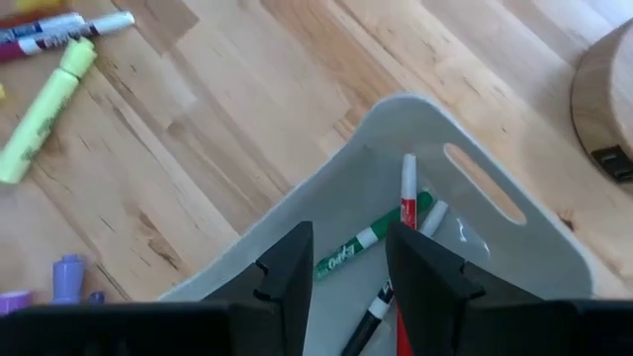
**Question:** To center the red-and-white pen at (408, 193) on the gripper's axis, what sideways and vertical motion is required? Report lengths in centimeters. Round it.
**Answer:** 5 centimeters to the right; 3 centimeters down

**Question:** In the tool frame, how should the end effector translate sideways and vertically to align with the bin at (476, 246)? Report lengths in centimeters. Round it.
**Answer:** 9 centimeters to the right; 7 centimeters down

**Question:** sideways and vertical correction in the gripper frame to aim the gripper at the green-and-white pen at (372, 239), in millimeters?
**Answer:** 24 millimeters to the right; 63 millimeters down

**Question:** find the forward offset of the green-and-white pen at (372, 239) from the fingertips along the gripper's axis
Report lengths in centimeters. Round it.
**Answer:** approximately 10 centimeters

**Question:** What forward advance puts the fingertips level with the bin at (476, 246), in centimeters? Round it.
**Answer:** approximately 9 centimeters

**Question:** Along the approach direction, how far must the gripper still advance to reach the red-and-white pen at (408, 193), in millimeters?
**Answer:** approximately 99 millimeters

